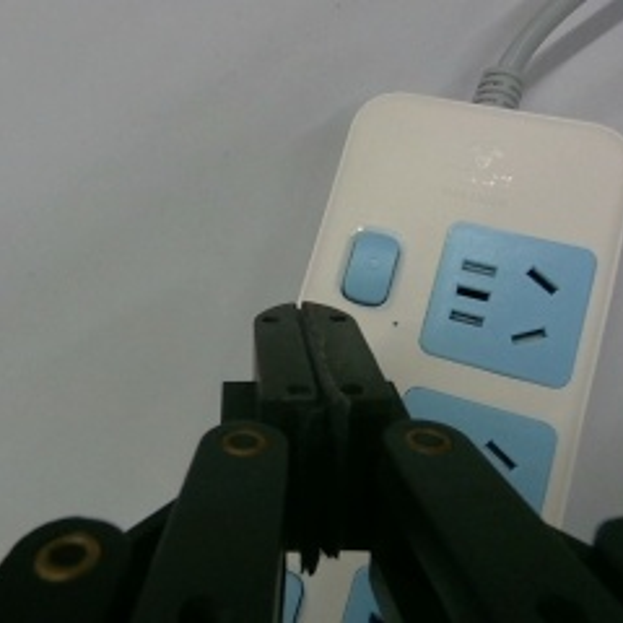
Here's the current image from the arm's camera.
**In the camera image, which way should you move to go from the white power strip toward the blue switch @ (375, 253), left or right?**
left

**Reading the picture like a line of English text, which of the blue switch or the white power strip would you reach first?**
the blue switch

